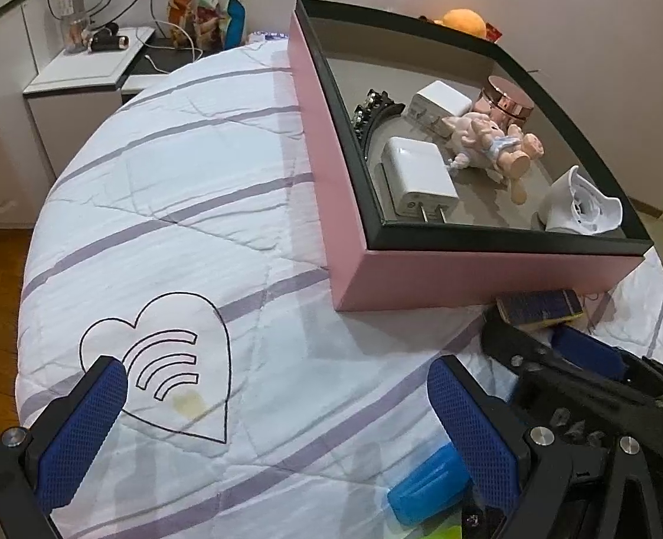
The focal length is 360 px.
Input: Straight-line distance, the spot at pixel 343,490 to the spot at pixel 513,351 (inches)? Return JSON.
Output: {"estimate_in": 3.8}
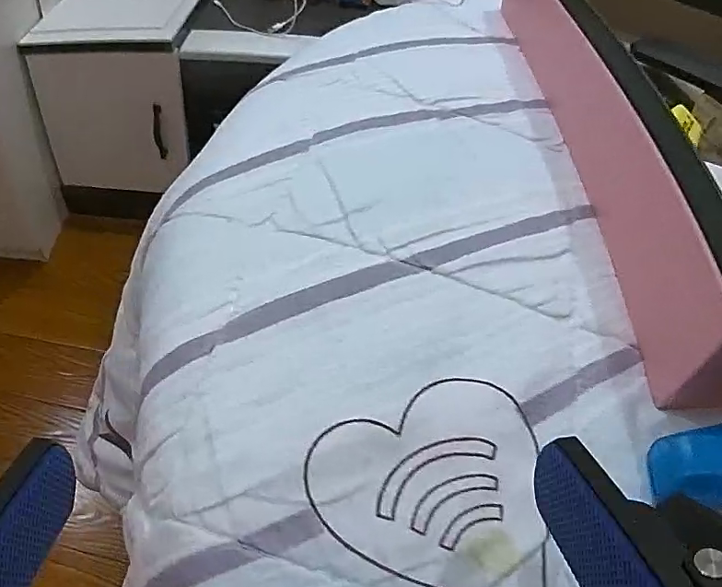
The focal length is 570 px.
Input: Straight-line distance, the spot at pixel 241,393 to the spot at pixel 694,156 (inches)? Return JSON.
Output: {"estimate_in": 6.2}
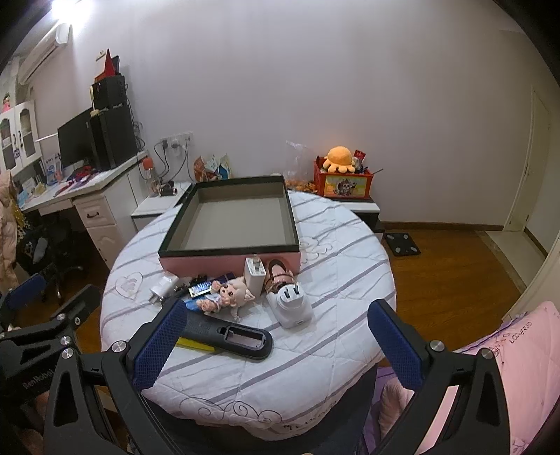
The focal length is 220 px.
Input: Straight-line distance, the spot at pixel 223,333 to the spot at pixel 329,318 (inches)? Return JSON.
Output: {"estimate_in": 5.8}
